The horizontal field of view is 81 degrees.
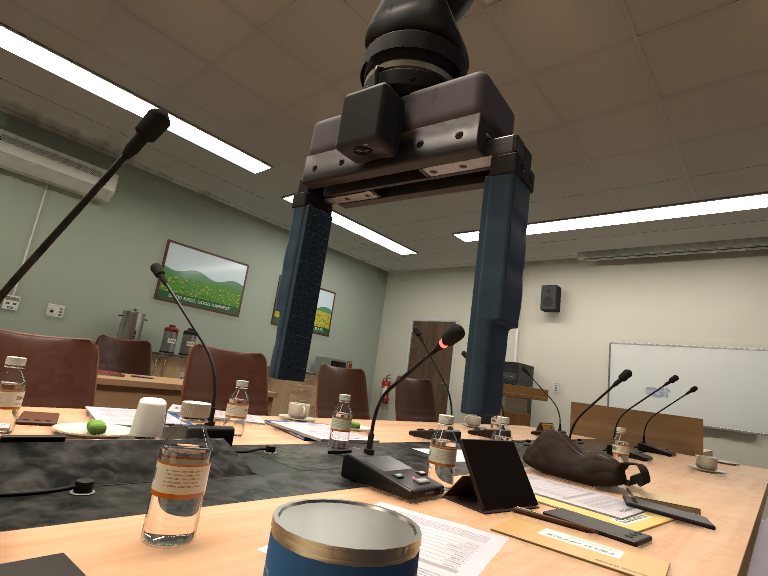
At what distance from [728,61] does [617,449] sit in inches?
94.70

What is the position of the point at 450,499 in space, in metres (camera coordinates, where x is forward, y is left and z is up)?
(0.810, -0.121, -0.384)

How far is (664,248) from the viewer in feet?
17.742

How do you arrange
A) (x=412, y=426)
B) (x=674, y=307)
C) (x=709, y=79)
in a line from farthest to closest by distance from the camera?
(x=674, y=307) > (x=709, y=79) > (x=412, y=426)

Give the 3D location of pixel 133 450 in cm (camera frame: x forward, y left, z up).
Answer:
(73.9, 41.5, -26.9)

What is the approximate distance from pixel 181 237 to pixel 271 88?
295.8 cm

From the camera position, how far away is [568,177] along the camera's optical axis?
414.0cm

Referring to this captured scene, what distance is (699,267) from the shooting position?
5349 mm

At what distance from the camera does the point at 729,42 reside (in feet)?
8.042

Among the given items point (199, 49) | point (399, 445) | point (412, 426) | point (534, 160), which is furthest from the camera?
point (534, 160)

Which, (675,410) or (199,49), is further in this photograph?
(675,410)

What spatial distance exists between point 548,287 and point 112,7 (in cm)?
559.3

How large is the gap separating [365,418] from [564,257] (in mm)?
4644

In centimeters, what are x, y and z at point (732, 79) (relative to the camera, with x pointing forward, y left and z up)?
(270.4, -211.0, 126.3)

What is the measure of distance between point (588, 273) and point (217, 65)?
5.192 m

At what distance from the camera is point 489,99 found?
9.28 inches

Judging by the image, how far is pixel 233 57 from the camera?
123.34 inches

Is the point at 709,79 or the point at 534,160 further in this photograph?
the point at 534,160

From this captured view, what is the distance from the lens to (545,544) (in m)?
0.624

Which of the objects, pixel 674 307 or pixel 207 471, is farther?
pixel 674 307

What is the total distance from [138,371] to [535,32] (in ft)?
12.308

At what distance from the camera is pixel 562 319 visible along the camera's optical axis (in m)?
6.262

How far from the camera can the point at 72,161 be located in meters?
4.622
